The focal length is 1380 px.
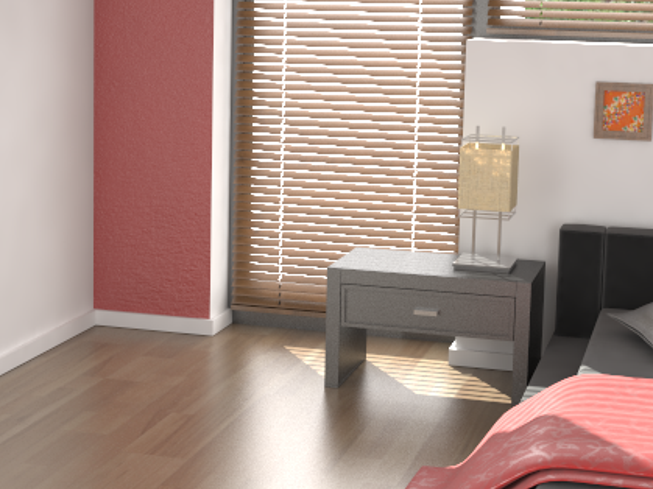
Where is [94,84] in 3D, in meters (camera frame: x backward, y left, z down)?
(-5.45, 0.92, -0.63)

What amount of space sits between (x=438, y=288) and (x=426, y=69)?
1.02 metres

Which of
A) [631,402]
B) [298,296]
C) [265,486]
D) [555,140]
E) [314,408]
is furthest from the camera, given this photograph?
[298,296]

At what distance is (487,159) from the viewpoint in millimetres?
4678

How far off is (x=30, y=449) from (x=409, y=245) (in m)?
1.84

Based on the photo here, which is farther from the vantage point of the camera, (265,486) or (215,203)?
(215,203)

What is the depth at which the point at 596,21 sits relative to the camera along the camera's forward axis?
5112mm

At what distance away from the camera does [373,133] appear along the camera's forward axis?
17.6 ft

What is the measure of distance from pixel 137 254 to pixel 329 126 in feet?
3.02

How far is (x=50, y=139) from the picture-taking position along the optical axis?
513cm

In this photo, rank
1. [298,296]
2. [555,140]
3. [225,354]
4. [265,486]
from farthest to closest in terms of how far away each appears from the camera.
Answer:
[298,296]
[225,354]
[555,140]
[265,486]

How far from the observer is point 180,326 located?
217 inches

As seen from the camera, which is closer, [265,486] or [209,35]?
[265,486]

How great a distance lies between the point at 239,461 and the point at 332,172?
1.66 m

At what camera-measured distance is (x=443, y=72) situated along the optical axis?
17.3ft

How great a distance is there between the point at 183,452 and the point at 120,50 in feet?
6.26

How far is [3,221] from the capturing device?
4.85m

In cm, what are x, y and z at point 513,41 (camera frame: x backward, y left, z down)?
(-490, -67, -73)

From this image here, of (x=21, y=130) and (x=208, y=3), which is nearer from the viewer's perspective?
(x=21, y=130)

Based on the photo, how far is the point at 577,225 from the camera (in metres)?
4.82

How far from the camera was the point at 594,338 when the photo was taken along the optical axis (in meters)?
4.32

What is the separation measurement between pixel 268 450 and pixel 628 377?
3.58 ft

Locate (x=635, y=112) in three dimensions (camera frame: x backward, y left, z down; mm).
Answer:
(-4807, -1081, -461)
